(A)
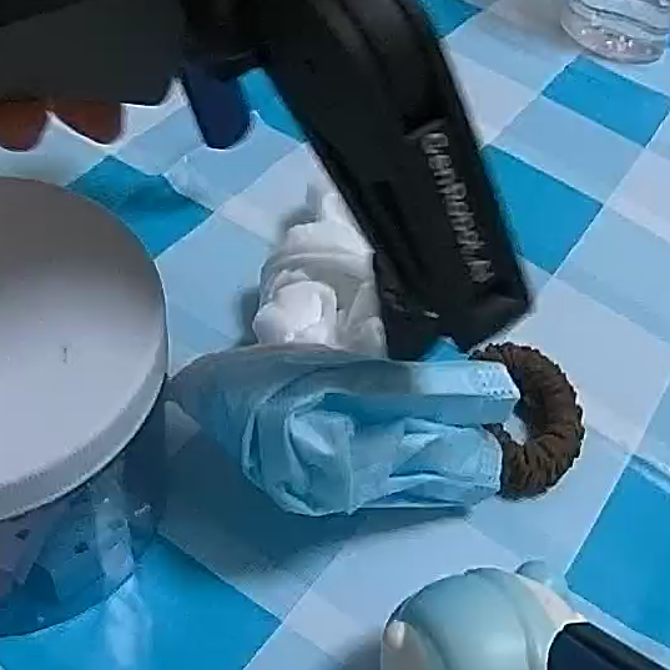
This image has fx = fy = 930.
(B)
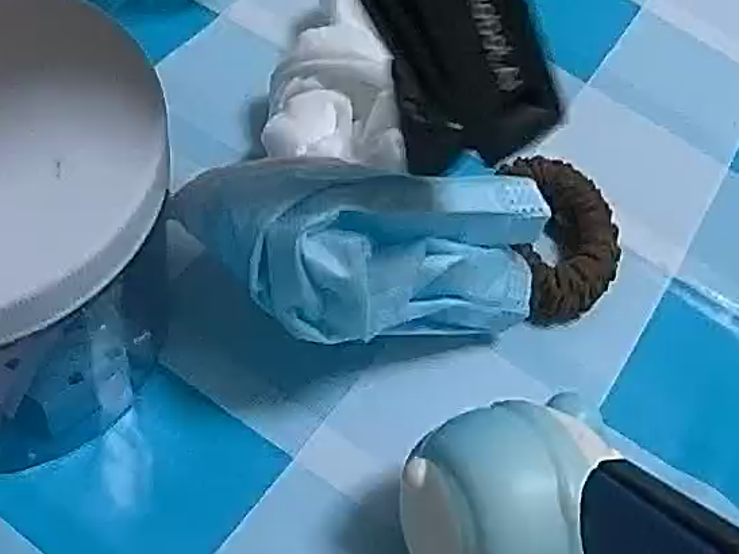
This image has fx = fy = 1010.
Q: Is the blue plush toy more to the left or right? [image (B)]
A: Right.
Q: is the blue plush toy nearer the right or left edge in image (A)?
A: Right.
